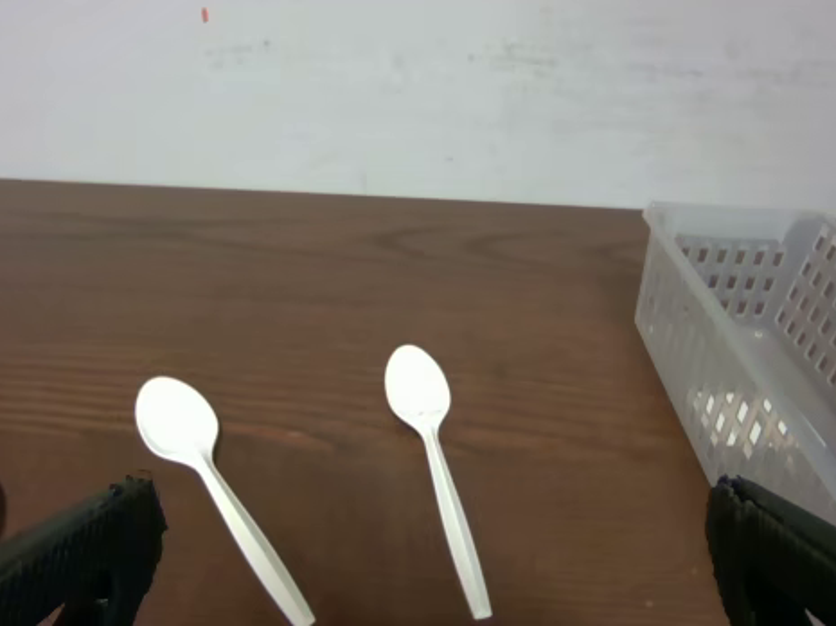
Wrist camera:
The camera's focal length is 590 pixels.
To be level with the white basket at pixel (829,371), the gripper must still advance 23.5 centimeters.
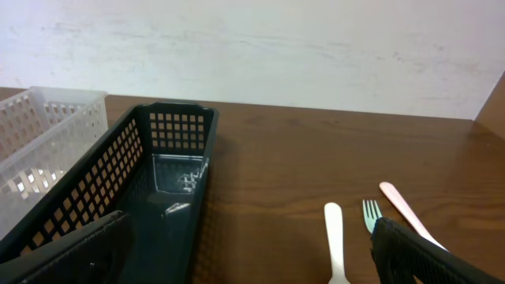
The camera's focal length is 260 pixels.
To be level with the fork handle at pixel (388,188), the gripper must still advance 24.1 centimeters.
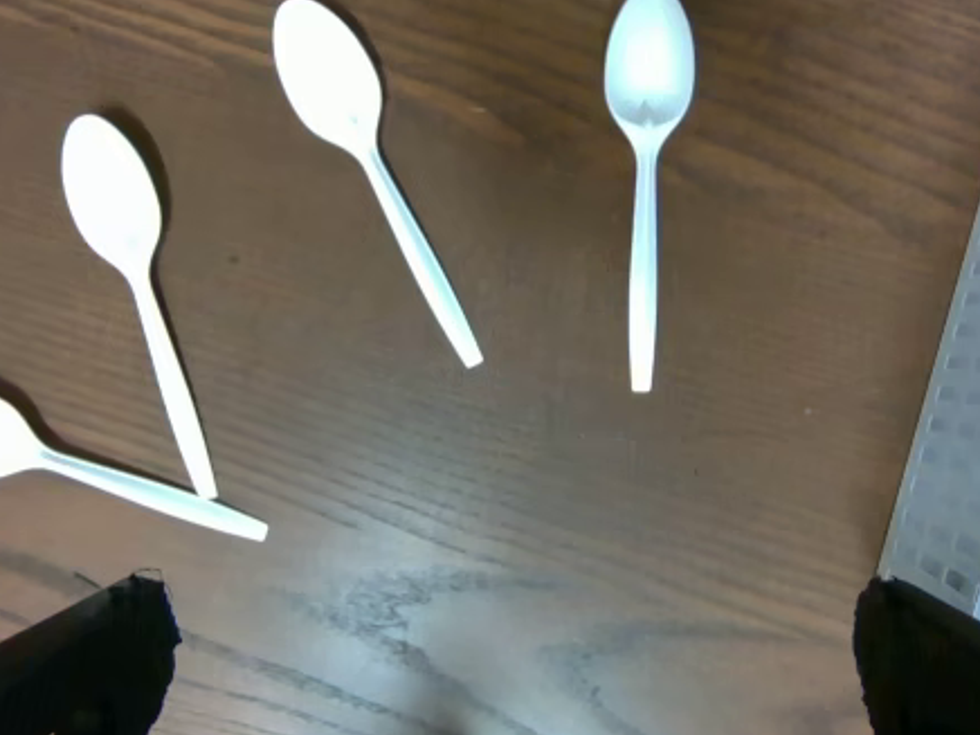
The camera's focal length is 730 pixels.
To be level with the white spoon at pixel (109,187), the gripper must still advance 23.6 centimeters.
